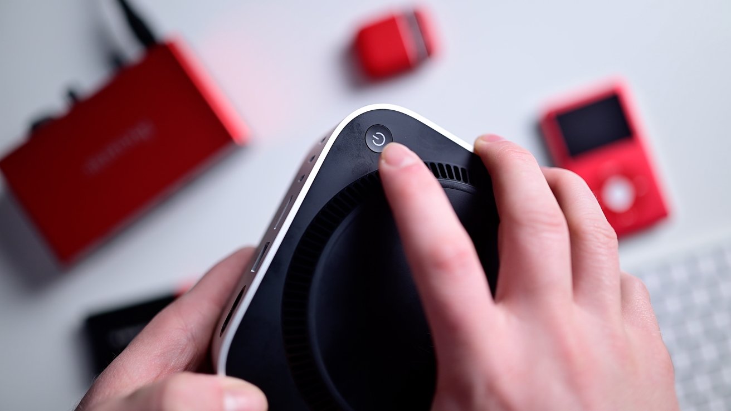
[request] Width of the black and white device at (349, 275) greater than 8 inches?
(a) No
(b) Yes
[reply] a
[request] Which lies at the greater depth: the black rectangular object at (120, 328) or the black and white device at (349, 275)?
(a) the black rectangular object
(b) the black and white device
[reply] a
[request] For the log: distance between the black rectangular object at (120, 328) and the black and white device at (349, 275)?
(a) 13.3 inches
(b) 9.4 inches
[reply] b
